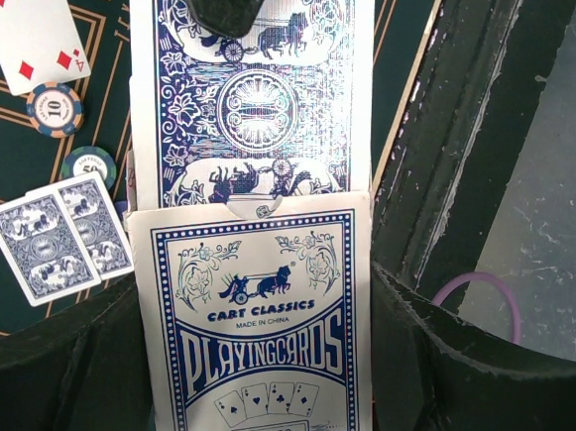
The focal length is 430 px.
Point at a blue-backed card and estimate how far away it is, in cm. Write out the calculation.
Pixel: (253, 85)
Edges: (131, 82), (371, 82)
Span in the image = 371 − 131 = 240 px
True span ≈ 6.2 cm
Distance = focal length × true span / span in the image = 430 × 6.2 / 240 = 11.1 cm
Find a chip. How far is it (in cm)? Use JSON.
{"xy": [54, 108], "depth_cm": 31.7}
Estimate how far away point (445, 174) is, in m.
0.375
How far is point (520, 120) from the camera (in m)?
0.374
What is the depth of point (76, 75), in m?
0.331
